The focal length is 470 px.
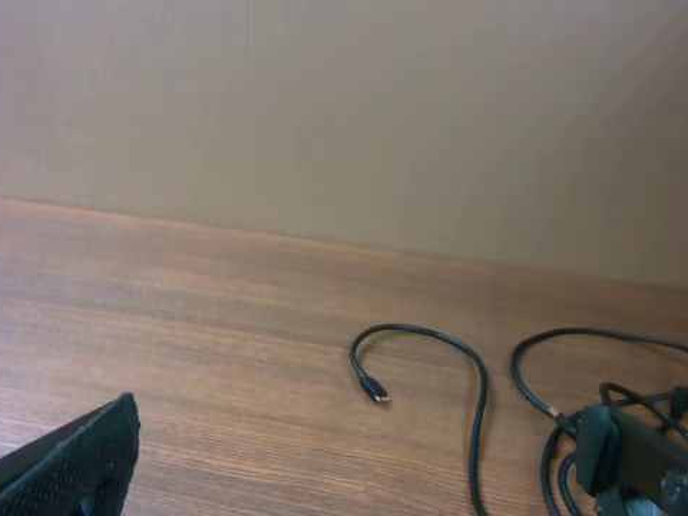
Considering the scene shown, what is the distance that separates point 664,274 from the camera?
0.60 m

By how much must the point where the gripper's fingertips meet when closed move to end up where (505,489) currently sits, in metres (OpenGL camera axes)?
(0.103, -0.119, -0.208)

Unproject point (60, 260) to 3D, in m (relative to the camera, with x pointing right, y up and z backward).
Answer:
(-0.318, -0.002, -0.536)

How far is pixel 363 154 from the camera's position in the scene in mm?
593

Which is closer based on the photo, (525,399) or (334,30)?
(525,399)

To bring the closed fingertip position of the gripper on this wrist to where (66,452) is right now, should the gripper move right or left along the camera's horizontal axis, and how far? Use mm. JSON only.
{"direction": "left", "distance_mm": 47}

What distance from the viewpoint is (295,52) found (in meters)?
0.55

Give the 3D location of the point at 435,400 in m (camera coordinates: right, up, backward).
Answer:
(0.074, -0.116, -0.374)

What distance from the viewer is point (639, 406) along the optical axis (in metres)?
0.38

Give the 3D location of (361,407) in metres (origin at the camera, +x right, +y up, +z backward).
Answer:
(0.014, -0.117, -0.362)

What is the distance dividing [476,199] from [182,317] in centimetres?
38.0

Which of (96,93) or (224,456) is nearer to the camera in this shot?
(224,456)

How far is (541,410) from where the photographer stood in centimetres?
37.0

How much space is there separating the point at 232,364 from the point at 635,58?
53.7 cm

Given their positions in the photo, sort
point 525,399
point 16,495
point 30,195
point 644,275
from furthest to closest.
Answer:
point 30,195
point 644,275
point 525,399
point 16,495

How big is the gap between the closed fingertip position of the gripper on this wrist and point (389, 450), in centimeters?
25.4

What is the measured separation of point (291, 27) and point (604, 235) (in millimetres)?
470

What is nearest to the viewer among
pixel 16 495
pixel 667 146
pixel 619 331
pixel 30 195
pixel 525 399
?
pixel 16 495

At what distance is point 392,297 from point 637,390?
0.25m

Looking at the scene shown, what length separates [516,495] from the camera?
299 millimetres

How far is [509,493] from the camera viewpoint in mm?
300

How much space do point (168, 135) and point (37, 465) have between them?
61.1cm

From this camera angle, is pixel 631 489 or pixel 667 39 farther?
pixel 667 39

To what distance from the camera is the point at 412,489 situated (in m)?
0.30

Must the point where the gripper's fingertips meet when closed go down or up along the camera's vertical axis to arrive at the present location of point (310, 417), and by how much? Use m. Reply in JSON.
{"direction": "down", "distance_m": 0.085}

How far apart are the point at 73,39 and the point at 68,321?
1.218 ft

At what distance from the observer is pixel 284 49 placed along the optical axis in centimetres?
55.3
